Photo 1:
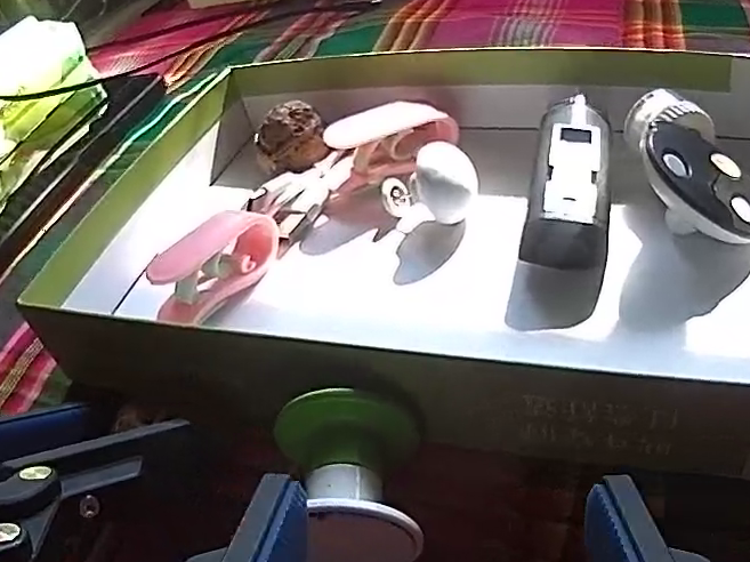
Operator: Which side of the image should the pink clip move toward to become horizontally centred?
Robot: Right.
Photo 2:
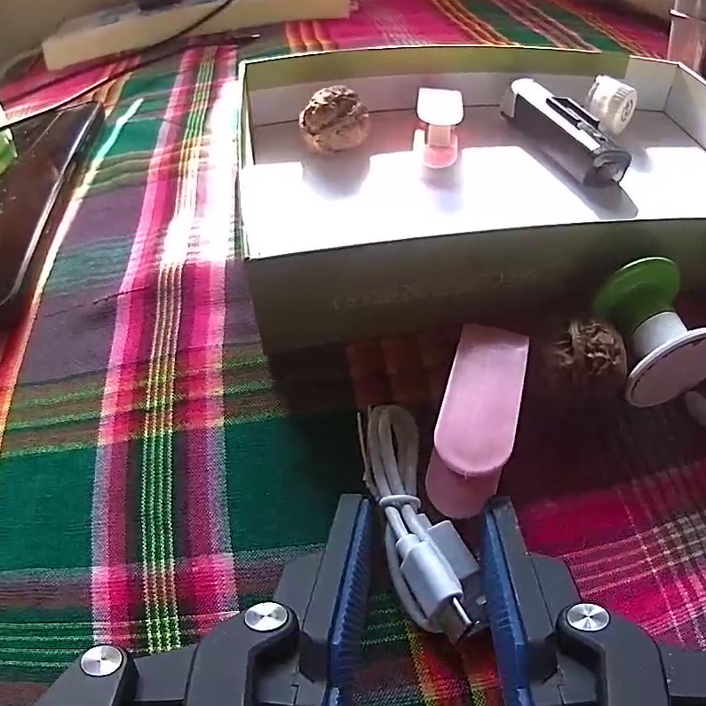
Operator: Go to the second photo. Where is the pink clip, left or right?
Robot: Right.
